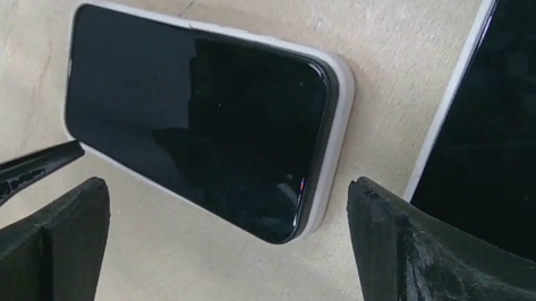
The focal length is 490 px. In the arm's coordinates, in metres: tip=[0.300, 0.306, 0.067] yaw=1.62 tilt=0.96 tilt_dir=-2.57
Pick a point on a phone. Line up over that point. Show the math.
Phone: pixel (209, 105)
Where the gripper would land: (289, 169)
Gap right in the picture ≈ -0.037 m
Gap up in the picture ≈ 0.022 m
Picture right, in the arm's axes = (cos(yaw), sin(yaw)) = (cos(1.62), sin(1.62)) = (-0.049, 0.999)
Picture up, in the arm's axes = (-sin(yaw), cos(yaw)) = (-0.999, -0.049)
Move = gap right * picture right + gap up * picture up = -0.037 * (-0.049, 0.999) + 0.022 * (-0.999, -0.049) = (-0.020, -0.038) m
Goal = tip + move = (0.300, 0.306) + (-0.020, -0.038) = (0.280, 0.268) m
Distance to move = sqrt((-0.020)^2 + (-0.038)^2) = 0.043 m
Lined up already (within 0.02 m)? 0.043 >= 0.02, so no
